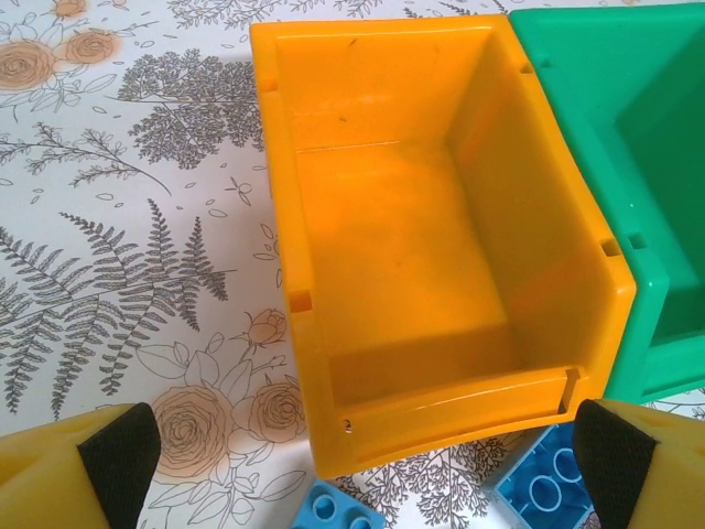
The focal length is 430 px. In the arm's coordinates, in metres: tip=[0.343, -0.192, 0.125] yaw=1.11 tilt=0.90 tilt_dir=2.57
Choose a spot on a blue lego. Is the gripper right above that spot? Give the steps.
Blue lego: pixel (332, 509)
Where the gripper would land: (340, 439)
Gap right in the image ≈ -0.001 m
Gap up in the image ≈ -0.024 m
Image right, in the arm's axes = (cos(yaw), sin(yaw)) = (cos(1.11), sin(1.11)) = (0.445, 0.896)
Image up, in the arm's axes = (-sin(yaw), cos(yaw)) = (-0.896, 0.445)
Move = gap right * image right + gap up * image up = -0.001 * (0.445, 0.896) + (-0.024) * (-0.896, 0.445) = (0.021, -0.012) m
Goal = tip + move = (0.343, -0.192) + (0.021, -0.012) = (0.364, -0.204) m
Distance to move = sqrt(0.021^2 + (-0.012)^2) = 0.024 m
Lined up (within 0.02 m)? 0.024 >= 0.02, so no
